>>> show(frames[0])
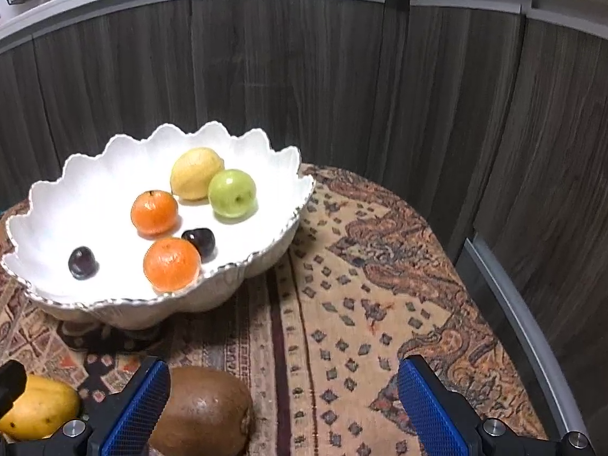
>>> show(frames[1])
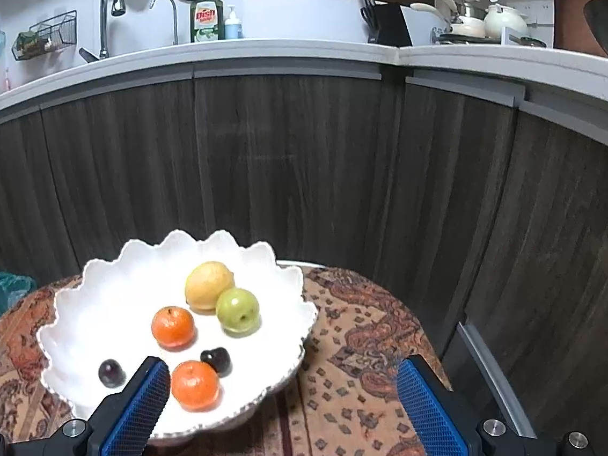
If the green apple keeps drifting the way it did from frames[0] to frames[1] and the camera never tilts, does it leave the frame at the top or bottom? Bottom.
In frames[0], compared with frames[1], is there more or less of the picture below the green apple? More.
